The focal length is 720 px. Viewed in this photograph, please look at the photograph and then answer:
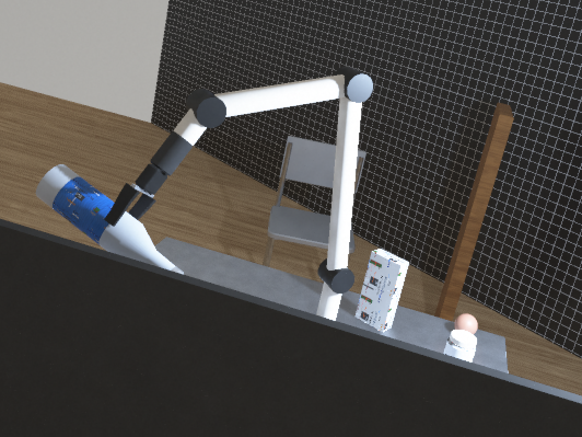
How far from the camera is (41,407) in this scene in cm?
112.0

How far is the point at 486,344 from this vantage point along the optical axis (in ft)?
5.879

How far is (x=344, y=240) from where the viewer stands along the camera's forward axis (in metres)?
1.519

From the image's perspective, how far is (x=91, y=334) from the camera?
1.057 metres

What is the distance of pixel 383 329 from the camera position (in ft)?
5.696

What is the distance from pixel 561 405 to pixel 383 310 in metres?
0.823

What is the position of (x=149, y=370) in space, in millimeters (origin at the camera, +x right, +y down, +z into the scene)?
(-204, 219, 1050)

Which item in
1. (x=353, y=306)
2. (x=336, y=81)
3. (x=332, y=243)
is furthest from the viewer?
(x=353, y=306)

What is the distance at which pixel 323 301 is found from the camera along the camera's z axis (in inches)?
62.37

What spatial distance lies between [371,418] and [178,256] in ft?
3.326

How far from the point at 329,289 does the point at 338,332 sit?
0.610m

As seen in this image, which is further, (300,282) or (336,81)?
(300,282)

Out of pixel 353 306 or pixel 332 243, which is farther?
pixel 353 306

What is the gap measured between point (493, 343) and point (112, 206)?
102.9 cm

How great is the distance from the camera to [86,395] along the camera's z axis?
1.091 m

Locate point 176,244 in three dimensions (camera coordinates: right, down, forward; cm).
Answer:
(-31.1, 7.1, 196.7)

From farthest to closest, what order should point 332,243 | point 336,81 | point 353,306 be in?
point 353,306 → point 332,243 → point 336,81

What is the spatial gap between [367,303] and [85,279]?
875 millimetres

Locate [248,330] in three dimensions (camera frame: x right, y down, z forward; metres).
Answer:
(-0.057, 0.152, 0.991)

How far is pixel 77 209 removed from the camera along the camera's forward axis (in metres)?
1.277

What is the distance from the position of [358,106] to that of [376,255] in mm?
446

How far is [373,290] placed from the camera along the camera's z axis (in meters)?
1.737
